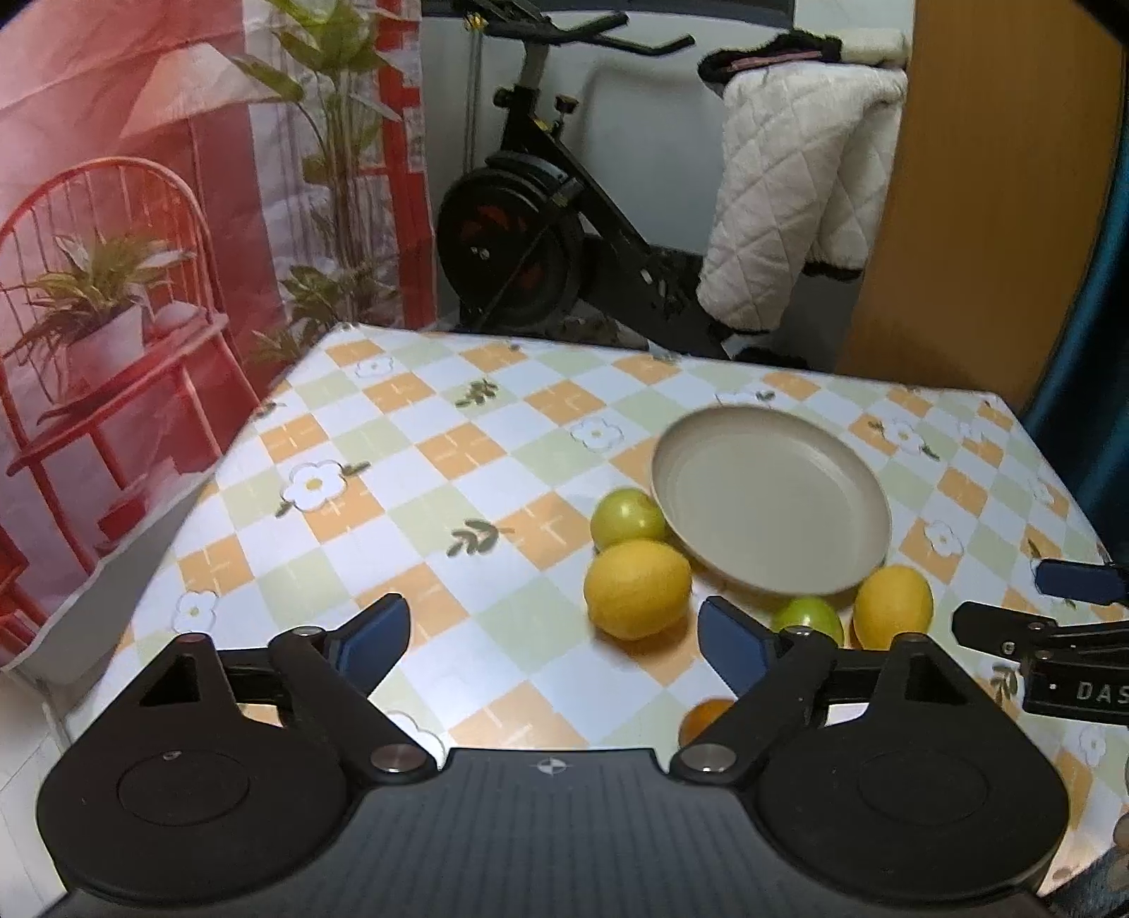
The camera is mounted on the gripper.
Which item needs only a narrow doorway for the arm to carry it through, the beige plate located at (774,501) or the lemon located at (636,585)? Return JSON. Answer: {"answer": "the lemon"}
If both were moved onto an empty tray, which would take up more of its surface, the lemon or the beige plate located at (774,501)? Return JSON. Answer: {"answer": "the beige plate"}
